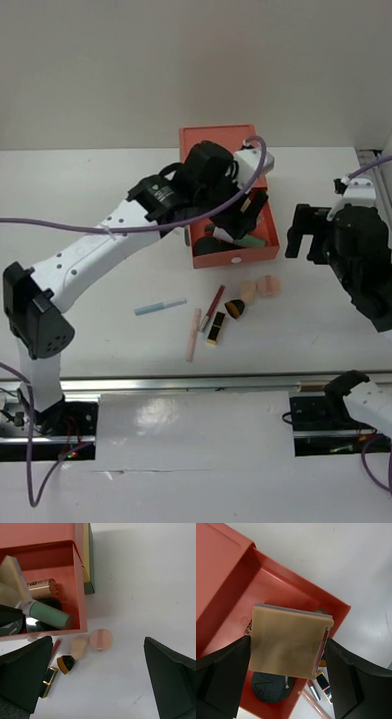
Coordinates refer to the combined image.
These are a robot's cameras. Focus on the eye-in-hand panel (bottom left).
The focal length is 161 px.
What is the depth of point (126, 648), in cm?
41.8
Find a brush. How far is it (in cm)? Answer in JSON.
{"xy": [66, 663], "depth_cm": 40.2}
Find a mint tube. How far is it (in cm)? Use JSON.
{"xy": [48, 614], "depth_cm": 26.7}
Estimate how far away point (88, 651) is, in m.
0.427
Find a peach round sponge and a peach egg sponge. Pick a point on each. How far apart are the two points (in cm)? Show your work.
Peach round sponge: pixel (100, 640), depth ~ 42.1 cm
Peach egg sponge: pixel (78, 647), depth ~ 40.8 cm
Difference in the image plane ~ 5.8 cm
Depth difference = 42.1 - 40.8 = 1.3 cm
Distance = sqrt(difference in the image plane**2 + depth difference**2) = sqrt(5.8**2 + 1.3**2) = 5.9 cm
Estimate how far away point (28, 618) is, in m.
0.293
